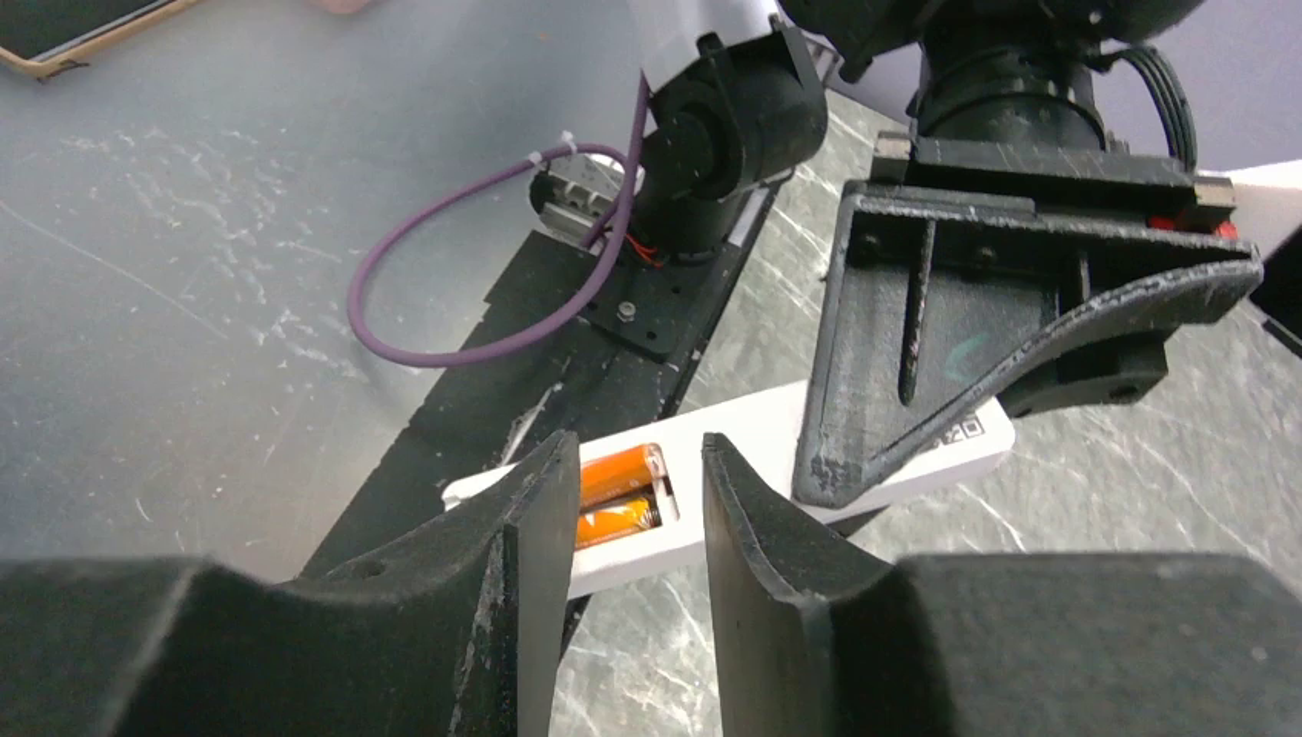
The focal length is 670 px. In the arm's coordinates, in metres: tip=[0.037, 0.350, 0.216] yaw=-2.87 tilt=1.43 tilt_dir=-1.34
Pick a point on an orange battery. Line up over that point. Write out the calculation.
Orange battery: pixel (616, 475)
Spot straight below the gripper: (615, 493)
Error right in the picture ~ 0.000 m
Error up in the picture ~ 0.004 m
Picture right, in the arm's axes = (cos(yaw), sin(yaw)) = (cos(-2.87), sin(-2.87)) = (-0.963, -0.268)
Picture up, in the arm's axes = (-sin(yaw), cos(yaw)) = (0.268, -0.963)
Move = error right * picture right + error up * picture up = 0.000 * (-0.963, -0.268) + 0.004 * (0.268, -0.963) = (0.001, -0.004) m
Goal = tip + move = (0.037, 0.350) + (0.001, -0.004) = (0.038, 0.346) m
Length of the move = sqrt(0.001**2 + (-0.004)**2) = 0.004 m
Lined up already (within 0.02 m)? 0.004 < 0.02, so yes
